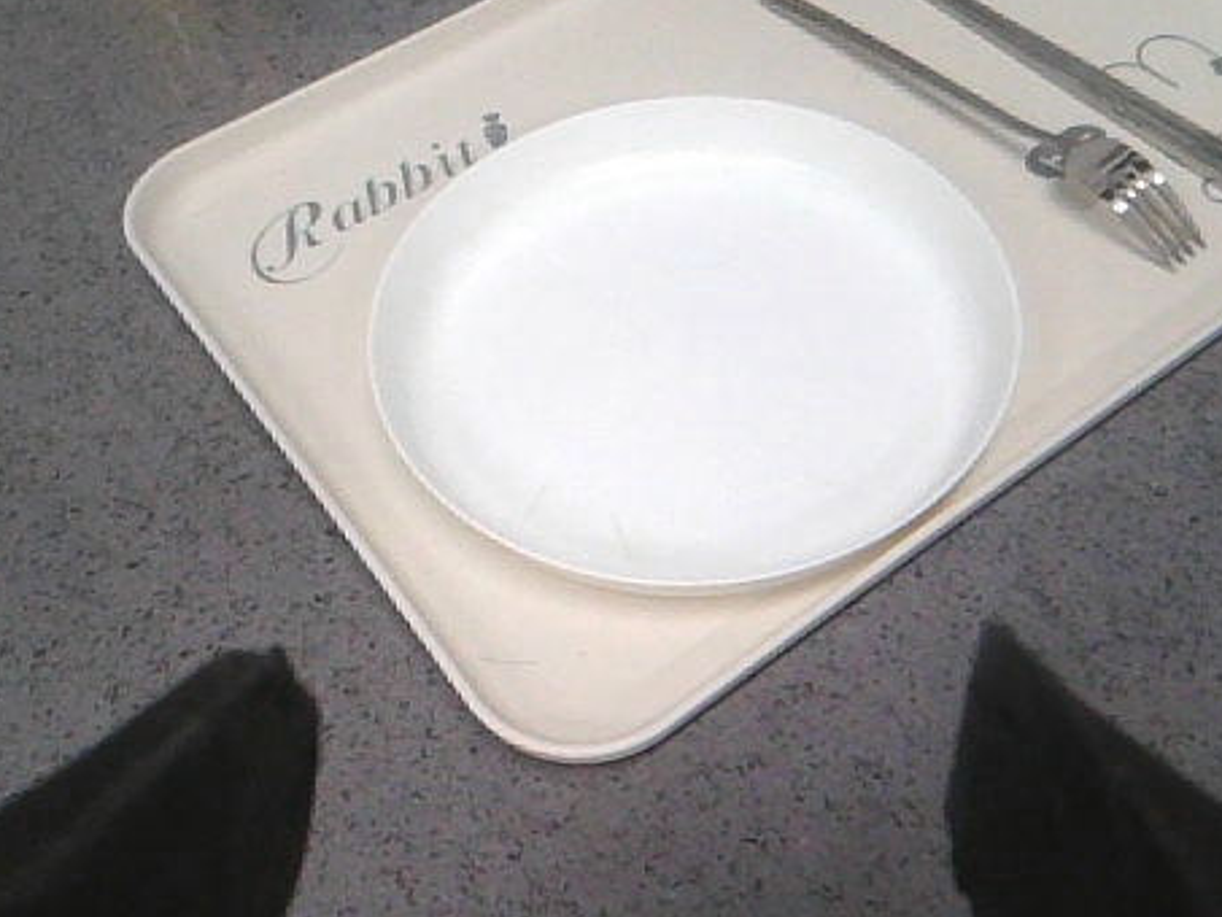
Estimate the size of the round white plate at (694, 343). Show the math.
Physical size ~ 18.2 cm
Edge pixels: (370, 343), (1018, 343)
Size in the image = 1018 - 370 = 648 px
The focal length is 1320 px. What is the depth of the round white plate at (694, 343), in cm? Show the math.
Depth = focal length * physical size / size in the image = 1320 * 18.2 / 648 = 37.1 cm
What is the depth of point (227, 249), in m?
0.43
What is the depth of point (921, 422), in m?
0.37
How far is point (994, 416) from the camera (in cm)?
35.3
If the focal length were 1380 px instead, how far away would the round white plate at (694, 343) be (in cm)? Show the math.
Depth = focal length * physical size / size in the image = 1380 * 18.2 / 648 = 38.8 cm
